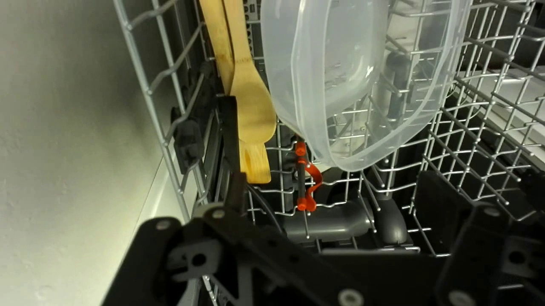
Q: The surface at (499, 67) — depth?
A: 0.410 m
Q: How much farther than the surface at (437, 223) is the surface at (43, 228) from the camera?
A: 0.131 m
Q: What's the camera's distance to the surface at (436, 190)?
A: 0.141 m
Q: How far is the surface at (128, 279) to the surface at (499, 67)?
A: 0.490 m
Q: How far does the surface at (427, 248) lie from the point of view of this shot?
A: 0.480 m
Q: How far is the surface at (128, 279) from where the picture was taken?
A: 0.083 m
